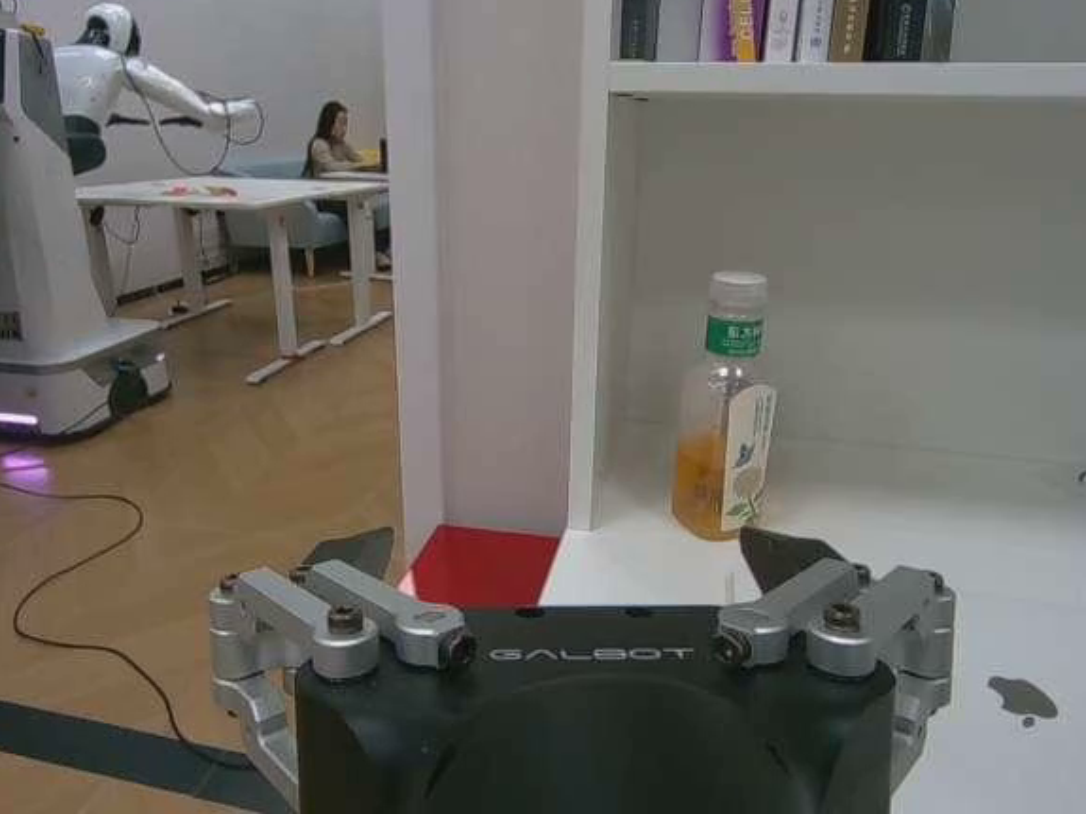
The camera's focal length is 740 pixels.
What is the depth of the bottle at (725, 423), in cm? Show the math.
Real span ≈ 20.4 cm
Edge pixels: (712, 539), (743, 273)
Span in the image = sqrt((743 - 712)^2 + (539 - 273)^2) = 268 px
Distance from the camera = focal length * real span / span in the image = 740 * 20.4 / 268 = 56.3 cm
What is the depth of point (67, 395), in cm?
238.9
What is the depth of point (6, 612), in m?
1.63
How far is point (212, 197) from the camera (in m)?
3.10
